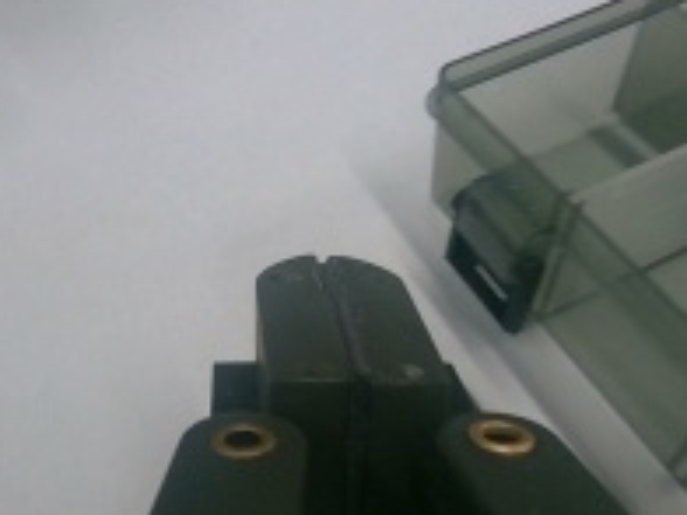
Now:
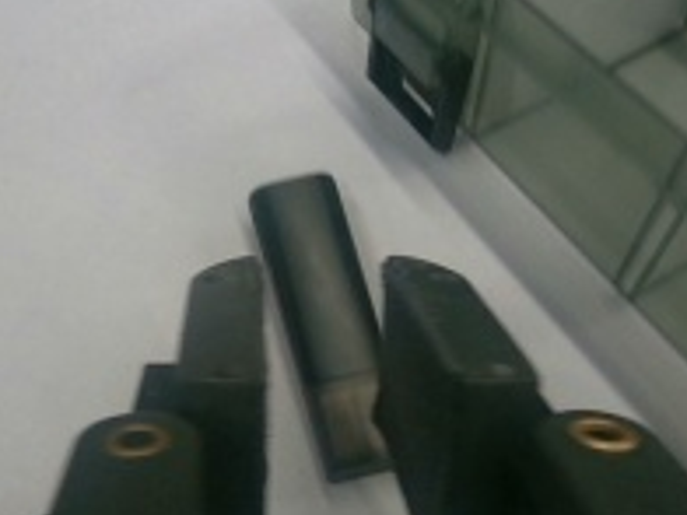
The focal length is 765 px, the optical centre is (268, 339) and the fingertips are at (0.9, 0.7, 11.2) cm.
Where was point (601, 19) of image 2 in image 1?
[657, 226]
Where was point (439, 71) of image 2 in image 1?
[515, 273]
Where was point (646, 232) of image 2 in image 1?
out of view
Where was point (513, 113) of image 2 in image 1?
[575, 299]
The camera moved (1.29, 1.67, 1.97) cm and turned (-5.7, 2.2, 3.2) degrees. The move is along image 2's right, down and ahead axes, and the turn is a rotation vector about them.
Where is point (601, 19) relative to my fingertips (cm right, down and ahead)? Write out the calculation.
Same point in image 1: (657, 226)
Lens distortion: small
Corrected for the turn = (657, 226) rotated by (5.7, -2.2, -3.2) degrees = (619, 129)
Shift in y = 129 - 19 = 110 px
Pixels from centre = 129 - 339 = -210 px
Depth = (focal length * move down - pixels from centre * move ahead) / shift = (765 * 1.67 - (-210) * 1.97) / 110 = (1277.55 - (-413.7)) / 110 = 1691.25 / 110 = 15.4 cm
Right of the camera = (x - centre x) * depth / focal length = (601 - 268) * 15.4 / 765 = 6.7 cm
Down from the camera = (y - centre y) * depth / focal length = (19 - 339) * 15.4 / 765 = -6.4 cm
Offset = (right, down, depth) - fingertips = (6.7, -6.4, 15.4) - (0.9, 0.7, 11.2) = (5.8, -7.1, 4.2) cm
Between the fingers? no
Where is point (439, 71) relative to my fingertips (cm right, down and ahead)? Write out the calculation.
Same point in image 1: (515, 273)
Lens distortion: small
Corrected for the turn = (515, 273) rotated by (5.7, -2.2, -3.2) degrees = (480, 184)
Shift in y = 184 - 71 = 113 px
Pixels from centre = 184 - 339 = -155 px
Depth = (focal length * move down - pixels from centre * move ahead) / shift = (765 * 1.67 - (-155) * 1.97) / 113 = (1277.55 - (-305.35)) / 113 = 1582.9 / 113 = 14.0 cm
Right of the camera = (x - centre x) * depth / focal length = (439 - 268) * 14.0 / 765 = 3.1 cm
Down from the camera = (y - centre y) * depth / focal length = (71 - 339) * 14.0 / 765 = -4.9 cm
Offset = (right, down, depth) - fingertips = (3.1, -4.9, 14.0) - (0.9, 0.7, 11.2) = (2.2, -5.6, 2.8) cm
Between the fingers? no
